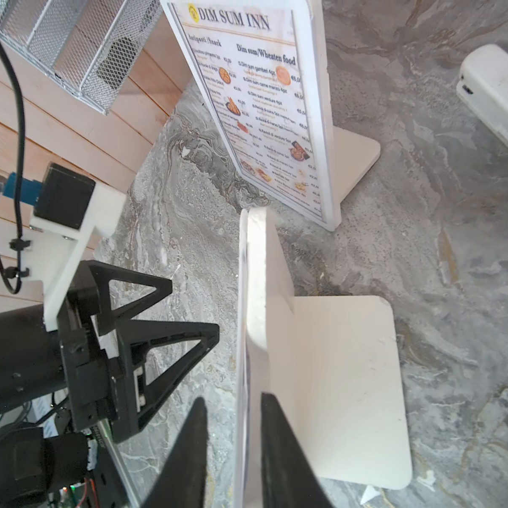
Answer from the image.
Query: Does pointing the jaws straight at the SPECIAL MENU sheet at <240, 41> require an upward or a downward shift in the gripper camera image? Reply in plain English.
Result: Judging by the wrist camera, the tool tip reaches alignment with the SPECIAL MENU sheet at <240, 41> by moving up.
Query: How far is the SPECIAL MENU sheet at <240, 41> beyond where the jaws currently end, along the gripper axis (millimeters)? A rough figure will do. Reply in plain English.
Result: Along the gripper's pointing direction, the SPECIAL MENU sheet at <240, 41> lies ahead of the fingertips by 187mm.
